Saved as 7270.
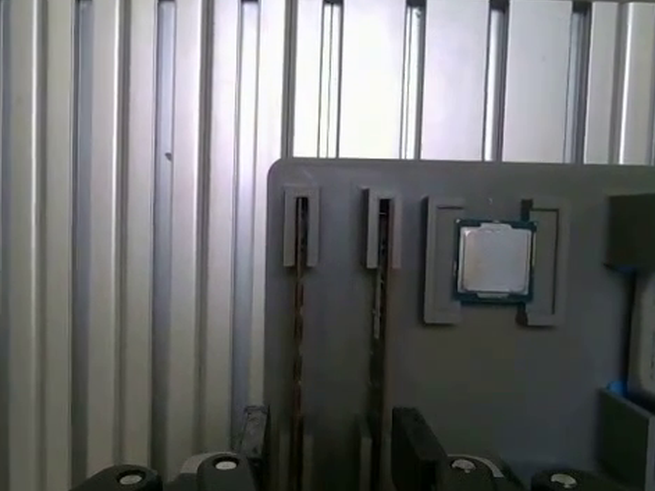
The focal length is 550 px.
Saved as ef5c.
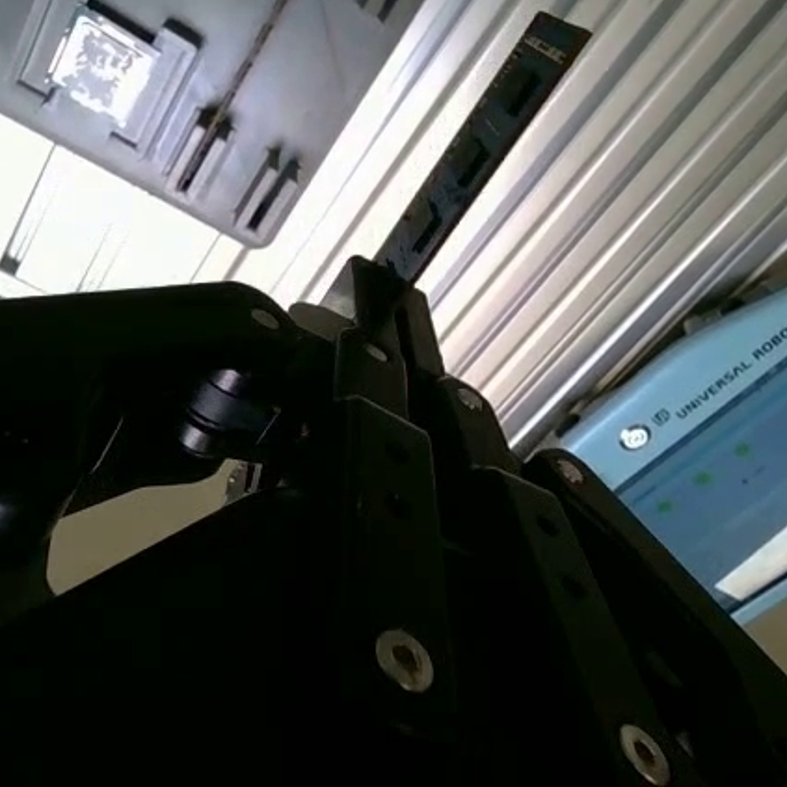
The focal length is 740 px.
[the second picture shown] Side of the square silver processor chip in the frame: left.
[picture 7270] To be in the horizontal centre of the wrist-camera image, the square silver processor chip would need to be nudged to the left.
